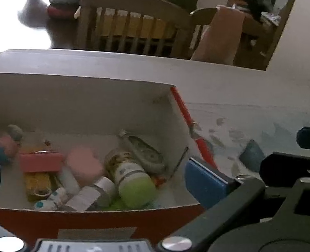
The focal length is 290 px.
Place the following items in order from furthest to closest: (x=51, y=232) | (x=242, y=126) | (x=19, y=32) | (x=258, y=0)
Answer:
(x=258, y=0) > (x=19, y=32) > (x=242, y=126) > (x=51, y=232)

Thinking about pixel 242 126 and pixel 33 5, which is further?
pixel 33 5

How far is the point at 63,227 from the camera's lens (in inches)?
10.00

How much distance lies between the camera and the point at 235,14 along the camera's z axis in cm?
121.9

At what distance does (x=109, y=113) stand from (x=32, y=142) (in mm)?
128

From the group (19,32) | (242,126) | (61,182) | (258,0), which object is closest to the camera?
(61,182)

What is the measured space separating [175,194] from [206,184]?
30.6 cm

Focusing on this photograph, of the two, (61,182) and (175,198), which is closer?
(61,182)

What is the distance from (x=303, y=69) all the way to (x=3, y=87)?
1.390m

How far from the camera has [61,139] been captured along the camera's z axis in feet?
1.433

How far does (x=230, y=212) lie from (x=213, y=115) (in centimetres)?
54.7

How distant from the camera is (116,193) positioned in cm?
36.6

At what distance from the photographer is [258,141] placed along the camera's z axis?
594mm

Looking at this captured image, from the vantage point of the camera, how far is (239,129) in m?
0.604

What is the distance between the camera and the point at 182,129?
1.338ft

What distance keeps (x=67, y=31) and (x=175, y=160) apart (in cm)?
231.2

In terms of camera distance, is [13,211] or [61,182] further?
[61,182]

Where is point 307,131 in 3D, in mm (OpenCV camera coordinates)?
(130, 9, 218)

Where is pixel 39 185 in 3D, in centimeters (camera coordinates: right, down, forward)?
(-14.0, 7.7, 33.0)

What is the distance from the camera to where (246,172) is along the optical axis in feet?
1.678

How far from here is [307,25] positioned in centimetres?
125.7

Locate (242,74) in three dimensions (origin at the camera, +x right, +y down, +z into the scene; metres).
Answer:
(0.261, -0.142, 0.810)

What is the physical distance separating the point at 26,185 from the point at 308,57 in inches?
55.12
